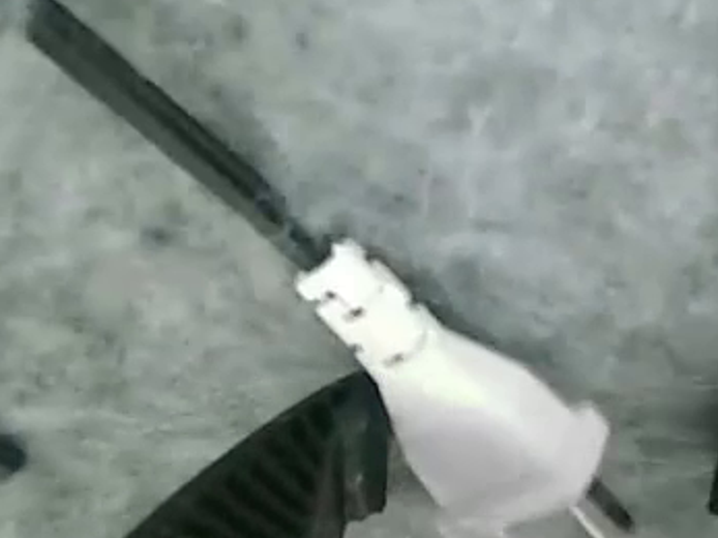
Operator: Quick one: depth of pixel x=292, y=390?
[A] 12.3 centimetres
[B] 2.4 centimetres
[C] 7.1 centimetres
[D] 4.1 centimetres
Robot: [A]
Operator: Let me know the depth of pixel x=114, y=73.
[A] 20.1 centimetres
[B] 39.5 centimetres
[C] 10.3 centimetres
[D] 5.2 centimetres
Robot: [C]
Operator: Who is nearer to the camera, pixel x=228, y=336 or pixel x=702, y=526?
[A] pixel x=702, y=526
[B] pixel x=228, y=336
Robot: [B]
Operator: How far are pixel x=702, y=526 and pixel x=114, y=73 from each other?
[A] 10.6 centimetres
[B] 15.6 centimetres
Robot: [A]
Operator: I'd like the distance from the camera to pixel x=195, y=63.
[A] 20.4 centimetres
[B] 7.4 centimetres
[C] 10.4 centimetres
[D] 14.6 centimetres
Robot: [C]
Operator: distance camera pixel x=460, y=406
[A] 5.2 centimetres
[B] 11.2 centimetres
[C] 2.4 centimetres
[D] 24.3 centimetres
Robot: [B]
Operator: Please tell me the depth of pixel x=305, y=189 as seen from the camera.
[A] 11.2 centimetres
[B] 23.9 centimetres
Robot: [A]
